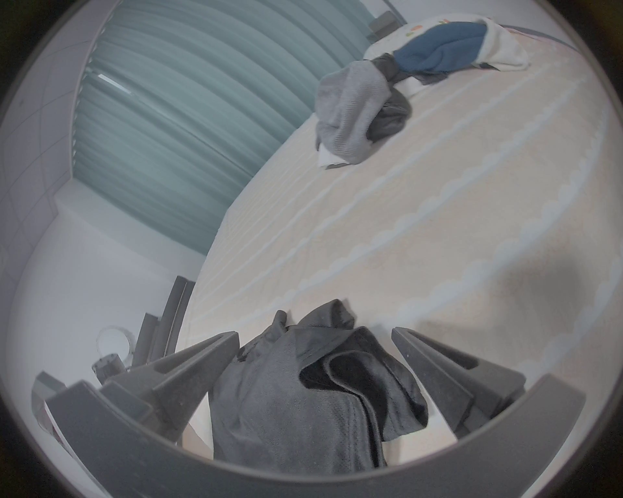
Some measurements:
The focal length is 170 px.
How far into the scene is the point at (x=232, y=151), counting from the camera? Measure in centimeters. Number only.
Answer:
127.3
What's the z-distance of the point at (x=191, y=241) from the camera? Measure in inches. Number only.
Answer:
82.3
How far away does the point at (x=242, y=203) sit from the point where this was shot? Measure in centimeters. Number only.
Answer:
91.9
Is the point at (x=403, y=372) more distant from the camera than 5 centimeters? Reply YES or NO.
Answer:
YES
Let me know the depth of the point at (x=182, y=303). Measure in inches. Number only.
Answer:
72.9
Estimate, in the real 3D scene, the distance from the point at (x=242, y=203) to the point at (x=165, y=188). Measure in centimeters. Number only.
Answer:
137.4
